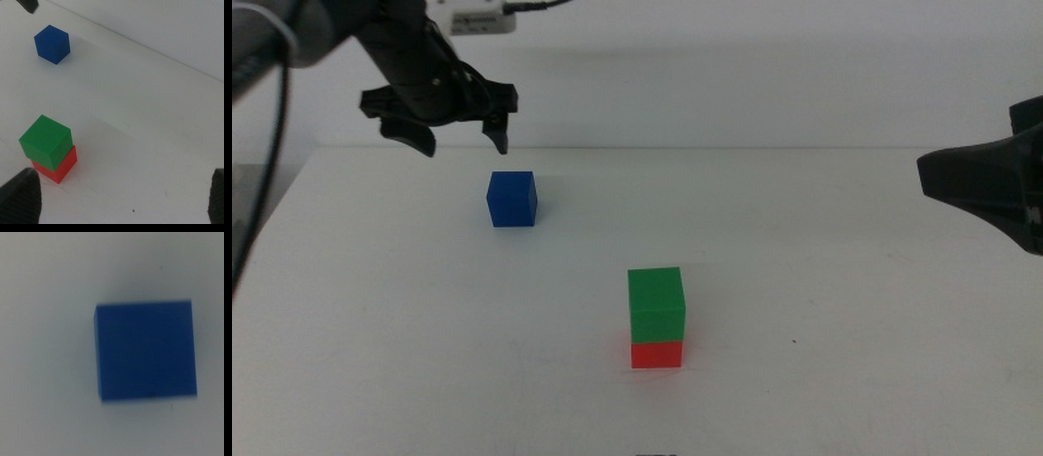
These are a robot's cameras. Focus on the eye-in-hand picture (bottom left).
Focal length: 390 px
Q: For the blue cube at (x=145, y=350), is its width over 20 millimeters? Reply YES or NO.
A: YES
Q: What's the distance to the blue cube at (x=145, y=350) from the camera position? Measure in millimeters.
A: 201 millimeters
